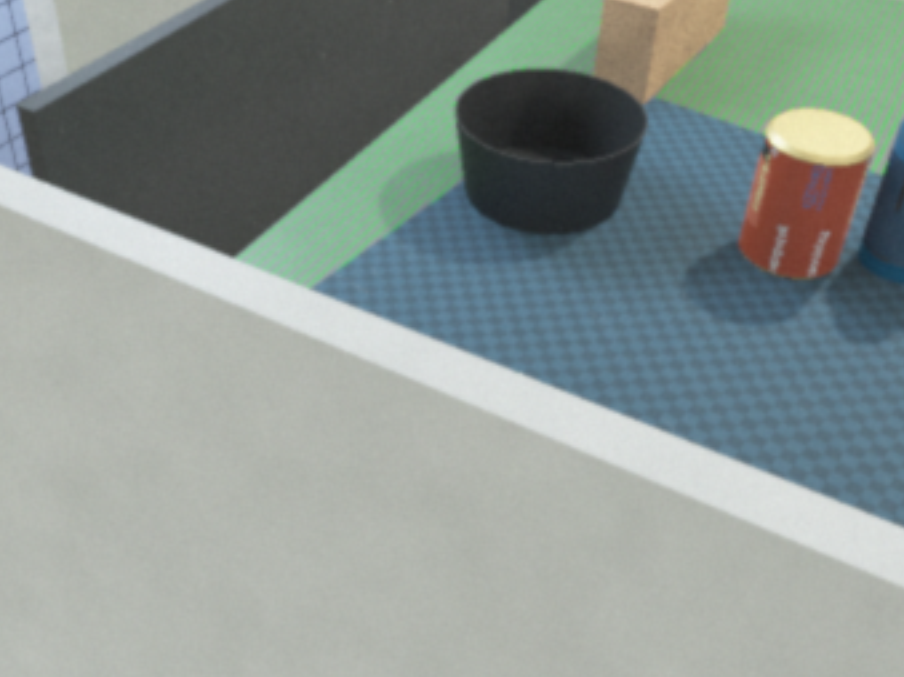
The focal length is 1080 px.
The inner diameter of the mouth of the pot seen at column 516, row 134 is 6 inches.
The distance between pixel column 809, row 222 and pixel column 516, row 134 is 11 inches.
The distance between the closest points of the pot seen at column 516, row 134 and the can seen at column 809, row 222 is 3 inches.
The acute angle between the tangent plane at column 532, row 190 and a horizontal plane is 81°.
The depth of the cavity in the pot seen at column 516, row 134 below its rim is 3 inches.
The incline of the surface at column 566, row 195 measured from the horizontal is 81°.
